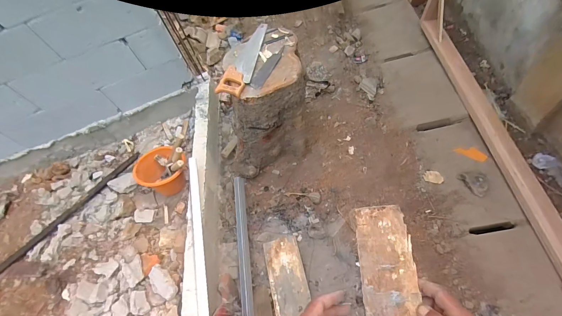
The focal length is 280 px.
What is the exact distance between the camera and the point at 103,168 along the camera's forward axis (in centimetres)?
175.5

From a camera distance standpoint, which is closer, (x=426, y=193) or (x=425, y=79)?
(x=426, y=193)

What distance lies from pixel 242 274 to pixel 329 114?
1.054 metres

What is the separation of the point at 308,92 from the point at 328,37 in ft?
1.798

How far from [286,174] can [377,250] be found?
114.4 centimetres

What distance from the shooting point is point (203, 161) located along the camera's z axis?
4.479 feet

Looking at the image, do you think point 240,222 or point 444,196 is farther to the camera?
point 444,196

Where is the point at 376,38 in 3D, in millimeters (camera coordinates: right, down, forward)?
(735, -922, 2181)

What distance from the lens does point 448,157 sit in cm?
153.8

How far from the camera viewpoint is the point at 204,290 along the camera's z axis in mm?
1055

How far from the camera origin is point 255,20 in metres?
2.342

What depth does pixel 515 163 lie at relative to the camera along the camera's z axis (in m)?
1.387

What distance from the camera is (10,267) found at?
142.9cm

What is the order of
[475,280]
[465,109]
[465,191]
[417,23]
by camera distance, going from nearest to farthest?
[475,280] < [465,191] < [465,109] < [417,23]

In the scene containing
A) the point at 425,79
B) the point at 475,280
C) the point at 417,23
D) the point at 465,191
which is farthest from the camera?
the point at 417,23

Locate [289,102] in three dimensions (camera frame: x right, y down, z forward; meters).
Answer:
(0.038, -0.242, 1.225)

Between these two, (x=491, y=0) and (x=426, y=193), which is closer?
(x=426, y=193)

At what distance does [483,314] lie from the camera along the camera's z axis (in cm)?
116.5

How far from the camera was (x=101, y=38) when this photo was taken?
139.5cm

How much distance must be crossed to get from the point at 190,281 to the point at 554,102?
5.963 ft

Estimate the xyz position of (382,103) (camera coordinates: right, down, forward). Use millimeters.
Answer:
(645, -346, 1793)

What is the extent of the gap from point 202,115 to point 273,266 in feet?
2.913

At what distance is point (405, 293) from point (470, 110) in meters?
1.535
